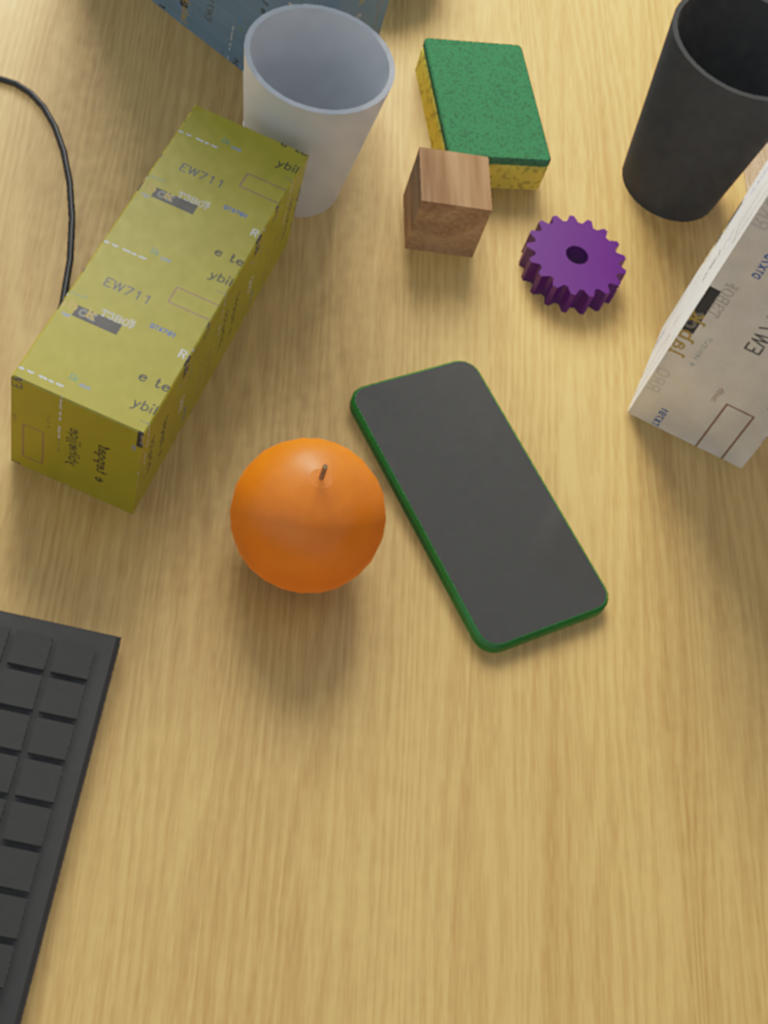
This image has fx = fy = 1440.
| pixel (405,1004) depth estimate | 0.604 m |
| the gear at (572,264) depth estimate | 0.818 m |
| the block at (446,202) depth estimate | 0.788 m |
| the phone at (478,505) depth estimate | 0.730 m |
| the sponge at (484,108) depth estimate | 0.852 m |
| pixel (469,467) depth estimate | 0.741 m |
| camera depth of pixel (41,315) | 0.740 m |
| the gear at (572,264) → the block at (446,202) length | 0.084 m |
